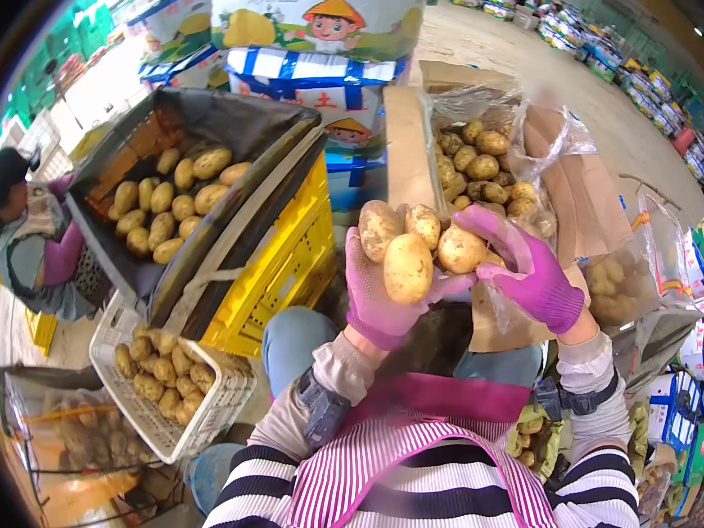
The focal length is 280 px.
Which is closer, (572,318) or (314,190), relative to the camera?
(572,318)

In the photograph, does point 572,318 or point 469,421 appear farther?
point 469,421

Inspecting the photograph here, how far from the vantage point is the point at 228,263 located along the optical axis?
370 mm

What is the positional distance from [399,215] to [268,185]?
19.5cm

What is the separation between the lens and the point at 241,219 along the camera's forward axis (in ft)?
1.189

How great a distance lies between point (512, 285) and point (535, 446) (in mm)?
747

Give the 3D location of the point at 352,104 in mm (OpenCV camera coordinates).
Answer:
(-8, -355, 544)

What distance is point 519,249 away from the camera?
0.234 meters

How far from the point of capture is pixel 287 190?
0.425m

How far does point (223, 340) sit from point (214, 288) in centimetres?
13.6

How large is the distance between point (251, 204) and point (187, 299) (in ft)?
0.514

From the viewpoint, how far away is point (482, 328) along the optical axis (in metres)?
0.405

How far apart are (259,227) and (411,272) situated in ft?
0.811

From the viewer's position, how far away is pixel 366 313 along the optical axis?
30.6 centimetres

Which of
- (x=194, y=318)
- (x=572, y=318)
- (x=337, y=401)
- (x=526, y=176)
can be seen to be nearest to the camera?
(x=572, y=318)

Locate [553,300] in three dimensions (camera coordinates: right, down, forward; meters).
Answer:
(0.194, 0.033, 0.214)

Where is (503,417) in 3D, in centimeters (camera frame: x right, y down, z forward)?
(28.5, 29.2, 40.9)

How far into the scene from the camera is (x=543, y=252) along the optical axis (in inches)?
8.71

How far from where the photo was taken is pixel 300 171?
1.408 ft

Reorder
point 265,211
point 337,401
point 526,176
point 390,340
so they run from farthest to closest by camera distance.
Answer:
point 526,176 > point 265,211 > point 390,340 > point 337,401

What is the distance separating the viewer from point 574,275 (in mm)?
404

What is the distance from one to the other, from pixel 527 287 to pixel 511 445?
1.792ft
